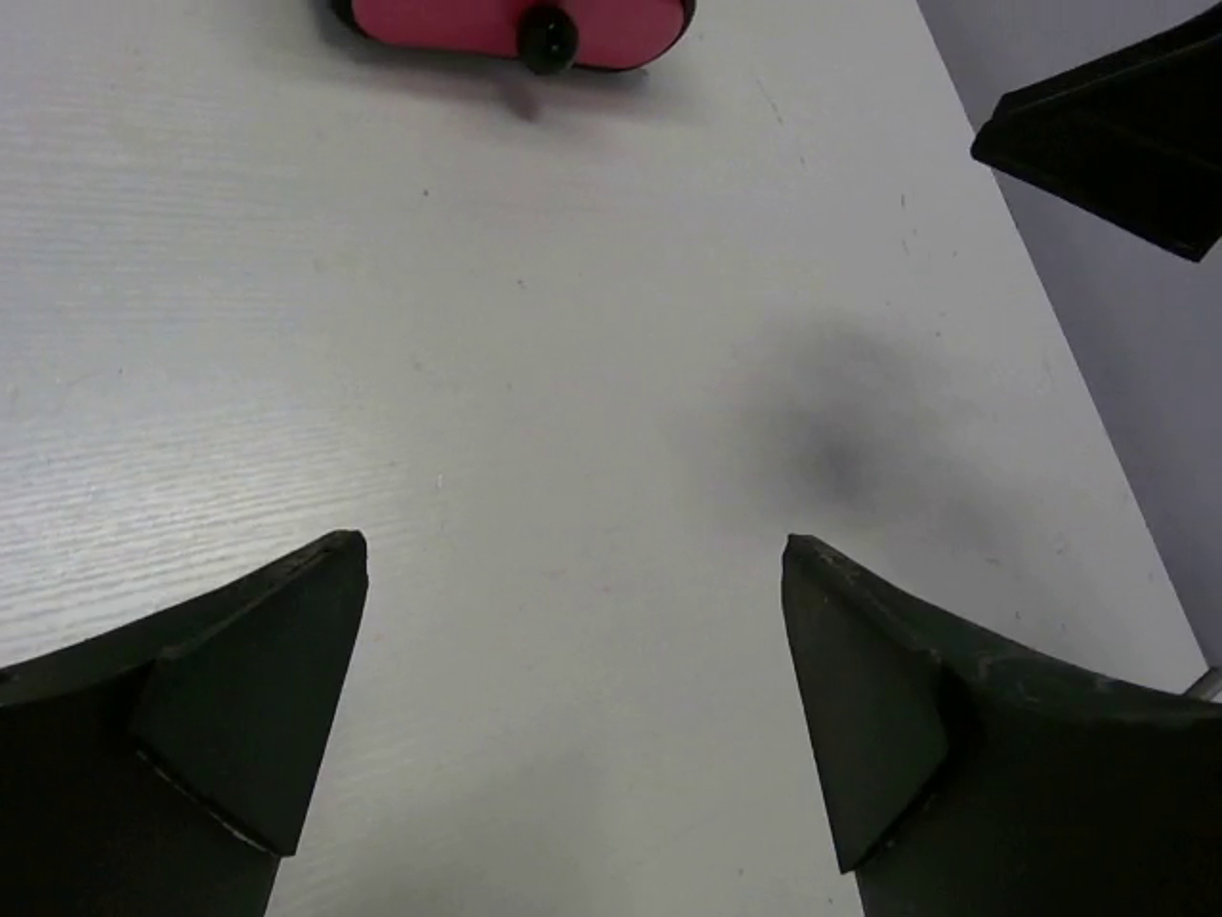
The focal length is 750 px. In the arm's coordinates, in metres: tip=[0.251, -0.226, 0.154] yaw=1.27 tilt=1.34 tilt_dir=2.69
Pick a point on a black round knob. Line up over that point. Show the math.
Black round knob: pixel (558, 46)
Where the gripper would land: (360, 649)
Error right in the picture ≈ 0.040 m
Error up in the picture ≈ 0.273 m
Picture right, in the arm's axes = (cos(yaw), sin(yaw)) = (cos(1.27), sin(1.27)) = (0.296, 0.955)
Picture up, in the arm's axes = (-sin(yaw), cos(yaw)) = (-0.955, 0.296)
Move = error right × picture right + error up × picture up = 0.040 × (0.296, 0.955) + 0.273 × (-0.955, 0.296) = (-0.249, 0.119) m
Goal = tip + move = (0.251, -0.226) + (-0.249, 0.119) = (0.002, -0.107) m
Length of the move = √((-0.249)² + 0.119²) = 0.276 m
Lined up to begin with (within 0.02 m)? 0.276 ≥ 0.02, so no
